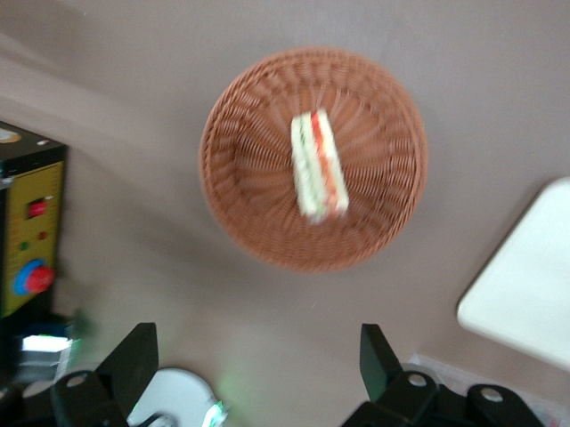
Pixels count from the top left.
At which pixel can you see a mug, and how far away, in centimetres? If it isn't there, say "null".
null
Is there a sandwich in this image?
yes
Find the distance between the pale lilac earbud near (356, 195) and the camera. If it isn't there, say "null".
null
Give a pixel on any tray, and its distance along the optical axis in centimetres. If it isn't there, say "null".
(525, 312), 55.8 cm
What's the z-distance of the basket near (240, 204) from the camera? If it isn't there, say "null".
roughly 50.7 cm
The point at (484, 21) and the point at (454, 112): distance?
roughly 10.8 cm
